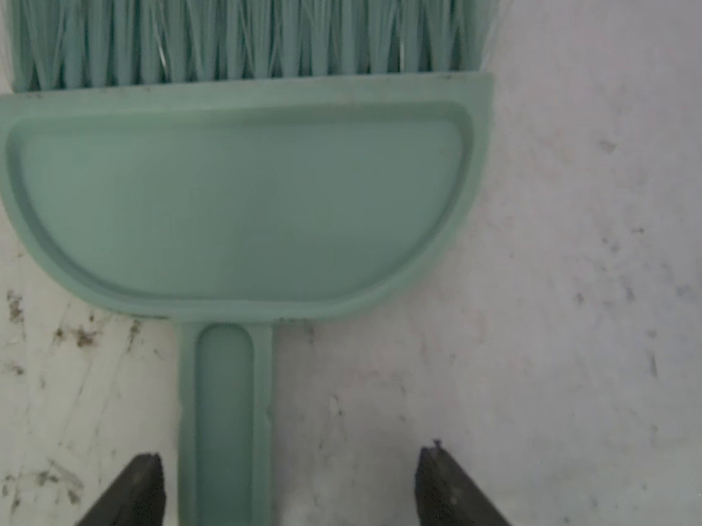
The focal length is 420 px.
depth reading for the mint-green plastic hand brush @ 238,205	10.2 cm.
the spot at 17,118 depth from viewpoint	9.7 cm.
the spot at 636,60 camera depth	10.6 cm.
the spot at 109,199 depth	10.1 cm.
